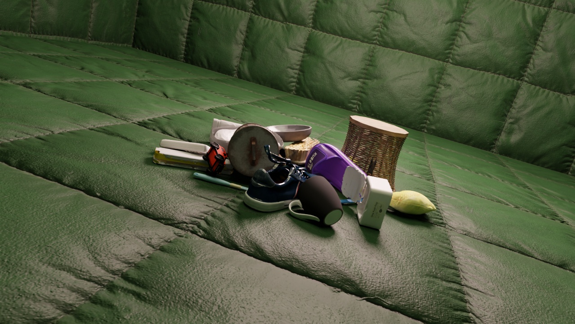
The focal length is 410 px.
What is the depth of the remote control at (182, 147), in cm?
113.1
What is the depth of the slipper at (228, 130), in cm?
130.5
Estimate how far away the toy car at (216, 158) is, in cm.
103.9
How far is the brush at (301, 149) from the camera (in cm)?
143.4
